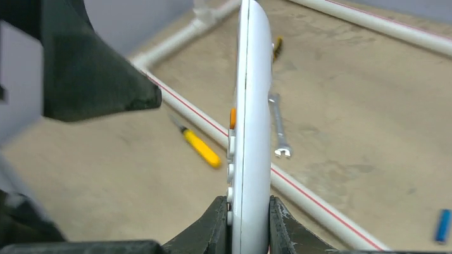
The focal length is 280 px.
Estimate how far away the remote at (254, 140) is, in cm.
13.7
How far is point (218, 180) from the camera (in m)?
0.407
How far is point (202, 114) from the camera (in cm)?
46.3
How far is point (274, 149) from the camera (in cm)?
42.2
